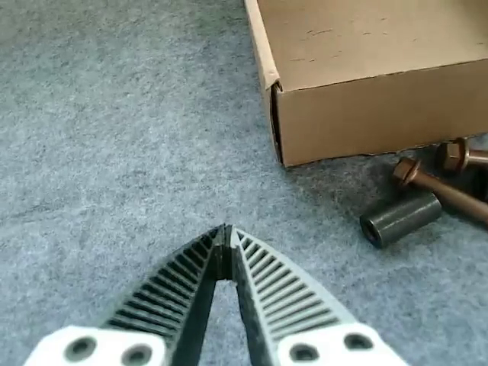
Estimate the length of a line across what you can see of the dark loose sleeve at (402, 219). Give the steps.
Actual size ≈ 1.7 cm
Edges: (392, 200), (409, 232)
Size in the image = √((409 − 392)² + (232 − 200)²) = 36 px
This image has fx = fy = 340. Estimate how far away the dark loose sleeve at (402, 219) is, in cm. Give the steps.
Depth = focal length × actual size ÷ size in the image = 340 × 1.7 ÷ 36 = 16.1 cm
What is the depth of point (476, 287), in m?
0.15
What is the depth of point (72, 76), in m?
0.27
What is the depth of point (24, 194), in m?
0.22
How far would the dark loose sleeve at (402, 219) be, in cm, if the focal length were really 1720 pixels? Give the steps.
Depth = focal length × actual size ÷ size in the image = 1720 × 1.7 ÷ 36 = 81.2 cm
